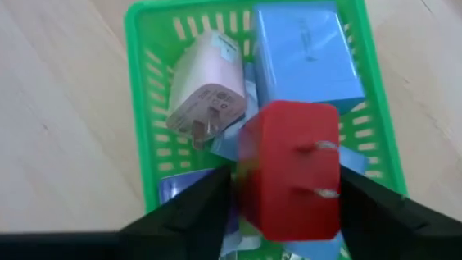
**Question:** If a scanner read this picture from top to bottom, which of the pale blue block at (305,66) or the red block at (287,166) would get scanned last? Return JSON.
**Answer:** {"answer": "the red block"}

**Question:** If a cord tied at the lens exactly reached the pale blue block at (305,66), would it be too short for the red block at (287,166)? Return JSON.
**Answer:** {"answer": "no"}

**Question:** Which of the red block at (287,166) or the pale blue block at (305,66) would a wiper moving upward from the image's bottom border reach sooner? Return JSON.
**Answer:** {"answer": "the red block"}

